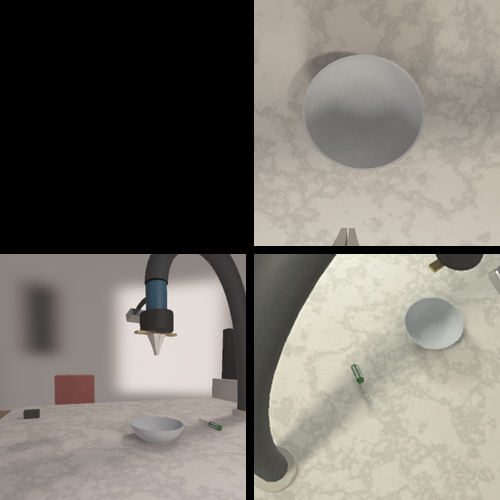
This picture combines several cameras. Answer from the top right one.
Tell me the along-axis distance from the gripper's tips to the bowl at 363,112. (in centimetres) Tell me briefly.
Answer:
20.6cm more.
